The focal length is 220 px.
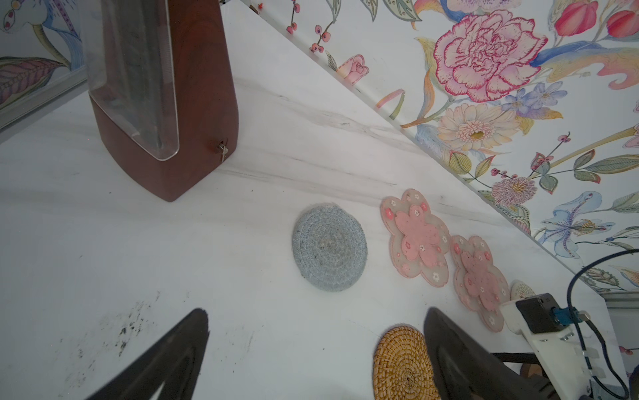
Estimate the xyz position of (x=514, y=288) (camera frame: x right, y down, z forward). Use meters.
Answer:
(0.386, 0.170, 0.436)

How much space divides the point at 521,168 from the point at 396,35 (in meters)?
0.378

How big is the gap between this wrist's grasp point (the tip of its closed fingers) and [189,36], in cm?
16.3

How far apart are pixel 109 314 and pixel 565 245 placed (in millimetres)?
915

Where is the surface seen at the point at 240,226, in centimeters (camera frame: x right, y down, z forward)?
(-8.6, 3.4, 25.6)

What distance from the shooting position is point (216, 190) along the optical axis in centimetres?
25.9

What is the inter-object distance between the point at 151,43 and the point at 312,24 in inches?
15.01

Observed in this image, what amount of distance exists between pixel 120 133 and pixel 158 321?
15.4 centimetres

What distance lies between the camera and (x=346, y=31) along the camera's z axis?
1.357ft

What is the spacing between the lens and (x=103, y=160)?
0.727 ft

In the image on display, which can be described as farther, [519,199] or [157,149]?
[519,199]

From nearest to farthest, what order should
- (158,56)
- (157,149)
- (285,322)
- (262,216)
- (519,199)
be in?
(158,56) → (157,149) → (285,322) → (262,216) → (519,199)

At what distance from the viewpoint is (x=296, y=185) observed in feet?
1.008

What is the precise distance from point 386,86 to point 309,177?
274 mm

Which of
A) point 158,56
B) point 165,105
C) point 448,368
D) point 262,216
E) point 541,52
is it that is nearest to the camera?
point 448,368

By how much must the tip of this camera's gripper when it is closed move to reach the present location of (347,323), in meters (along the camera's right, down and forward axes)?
(0.038, 0.094, 0.176)

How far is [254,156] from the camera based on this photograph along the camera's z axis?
29.5 cm

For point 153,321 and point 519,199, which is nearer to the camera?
point 153,321

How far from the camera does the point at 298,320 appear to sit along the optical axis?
0.247m

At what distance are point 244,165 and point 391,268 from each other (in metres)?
0.246

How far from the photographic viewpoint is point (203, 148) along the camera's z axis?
220 millimetres

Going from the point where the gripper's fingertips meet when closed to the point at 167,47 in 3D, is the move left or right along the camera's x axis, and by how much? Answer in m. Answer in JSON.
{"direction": "left", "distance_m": 0.085}

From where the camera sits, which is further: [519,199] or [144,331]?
[519,199]

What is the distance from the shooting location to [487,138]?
0.463m

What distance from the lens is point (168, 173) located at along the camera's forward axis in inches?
7.85

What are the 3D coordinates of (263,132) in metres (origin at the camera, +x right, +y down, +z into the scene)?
(-0.075, -0.081, 0.315)

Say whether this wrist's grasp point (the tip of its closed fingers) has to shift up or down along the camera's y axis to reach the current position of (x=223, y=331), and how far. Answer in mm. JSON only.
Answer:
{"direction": "down", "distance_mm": 72}
